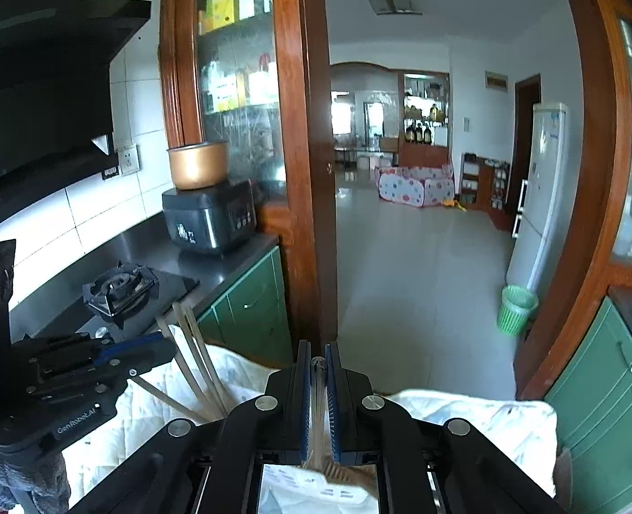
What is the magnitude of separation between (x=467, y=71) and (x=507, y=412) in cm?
443.0

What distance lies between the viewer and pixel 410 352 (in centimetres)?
146.7

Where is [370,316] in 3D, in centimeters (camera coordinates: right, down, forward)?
(35.9, 38.6, 176.8)

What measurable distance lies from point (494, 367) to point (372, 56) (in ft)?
15.000

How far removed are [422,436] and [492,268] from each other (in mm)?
2661

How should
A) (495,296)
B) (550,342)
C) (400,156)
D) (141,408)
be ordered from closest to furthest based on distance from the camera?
(141,408) < (550,342) < (495,296) < (400,156)

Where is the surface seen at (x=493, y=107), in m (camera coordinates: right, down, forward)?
(2.540, -2.216, 3.001)

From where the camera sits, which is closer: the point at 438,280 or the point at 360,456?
the point at 360,456

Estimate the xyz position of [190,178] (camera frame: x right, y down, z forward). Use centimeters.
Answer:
(-40.2, -25.8, 81.3)

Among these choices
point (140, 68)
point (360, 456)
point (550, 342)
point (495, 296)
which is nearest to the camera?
point (360, 456)

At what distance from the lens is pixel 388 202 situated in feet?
12.613

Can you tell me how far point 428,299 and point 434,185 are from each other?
2.281 meters

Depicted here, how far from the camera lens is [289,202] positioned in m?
1.011

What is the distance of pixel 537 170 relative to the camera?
1374 mm

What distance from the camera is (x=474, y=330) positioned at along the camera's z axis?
1.554m

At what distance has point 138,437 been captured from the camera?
311mm

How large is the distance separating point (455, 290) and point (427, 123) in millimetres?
3303

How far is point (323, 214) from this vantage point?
110.9 cm

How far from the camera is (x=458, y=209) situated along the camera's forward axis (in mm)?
3613

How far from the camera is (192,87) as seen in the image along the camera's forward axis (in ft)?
3.029

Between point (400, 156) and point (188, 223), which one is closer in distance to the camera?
point (188, 223)

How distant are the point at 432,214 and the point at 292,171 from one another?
115.19 inches

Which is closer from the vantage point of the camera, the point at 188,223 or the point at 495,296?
the point at 188,223
